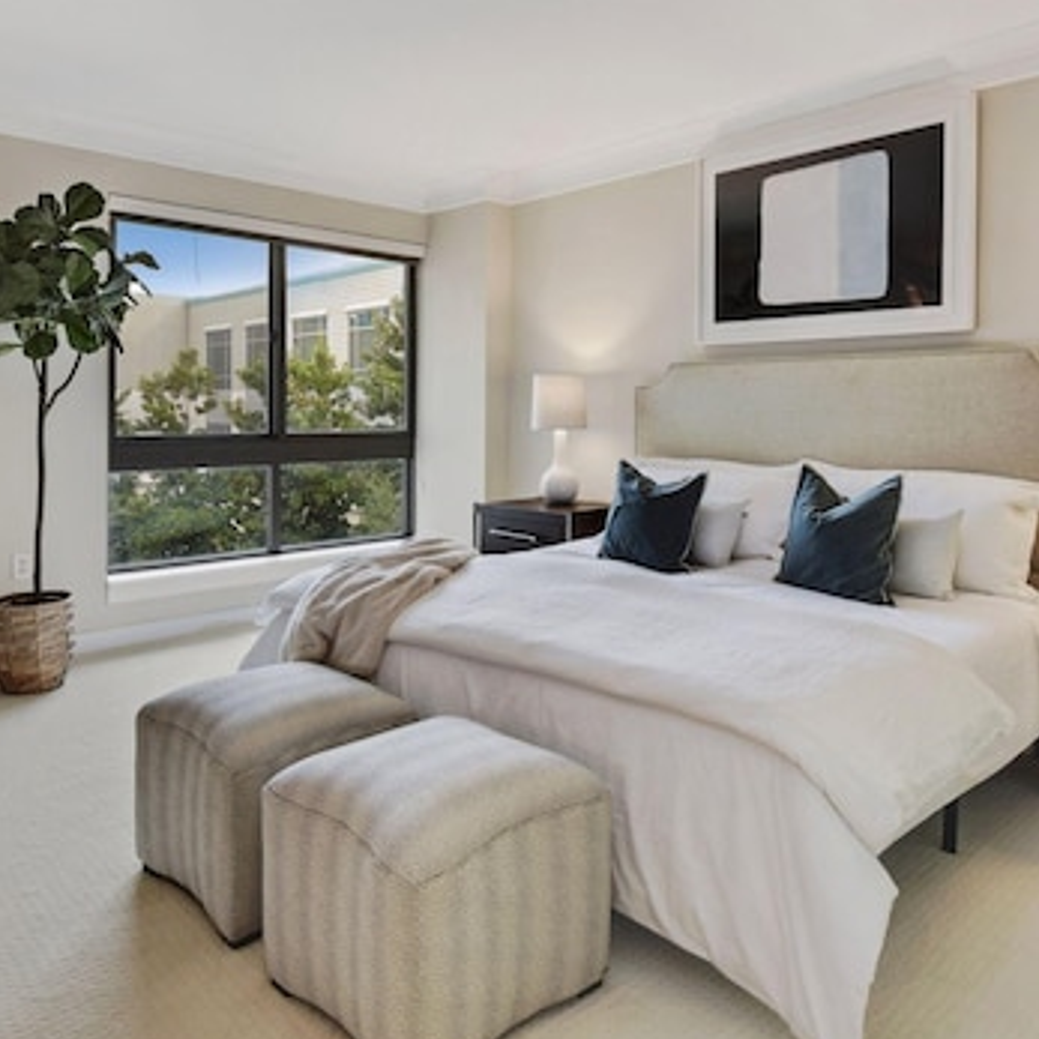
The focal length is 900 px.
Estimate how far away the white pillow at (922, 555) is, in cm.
297.1
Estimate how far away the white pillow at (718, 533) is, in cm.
353.9
